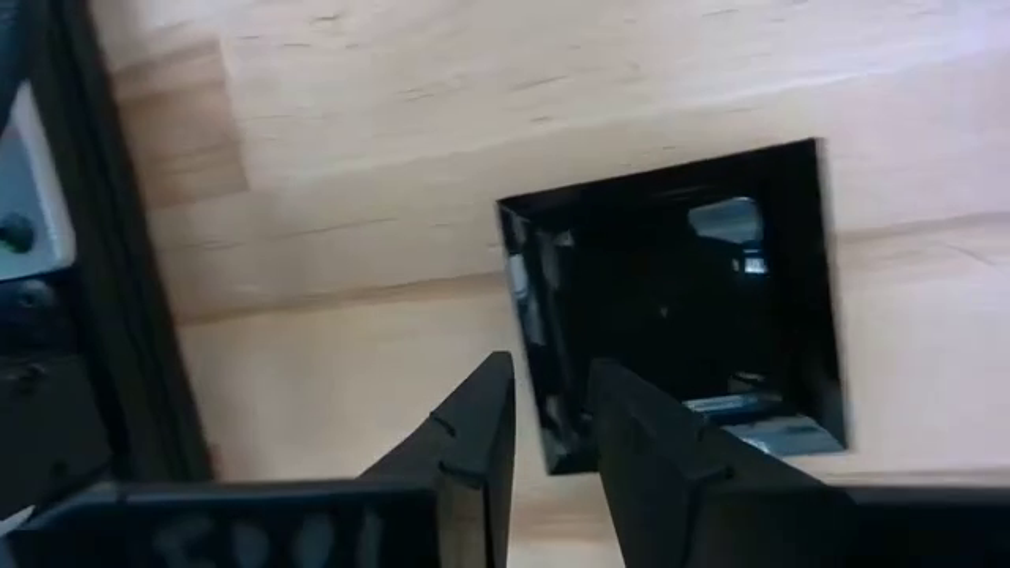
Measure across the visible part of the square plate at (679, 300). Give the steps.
Actual size ≈ 6.8 cm
Edges: (519, 324), (832, 295)
Size in pixels = √((832 - 519)² + (324 - 295)²) = 314 px
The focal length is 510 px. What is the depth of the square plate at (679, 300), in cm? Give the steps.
Distance from the camera = focal length · actual size / size in pixels = 510 · 6.8 / 314 = 11.0 cm
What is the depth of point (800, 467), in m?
0.123
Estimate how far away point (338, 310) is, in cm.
13.9
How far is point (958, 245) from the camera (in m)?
0.108
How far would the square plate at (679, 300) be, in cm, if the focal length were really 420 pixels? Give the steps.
Distance from the camera = focal length · actual size / size in pixels = 420 · 6.8 / 314 = 9.1 cm
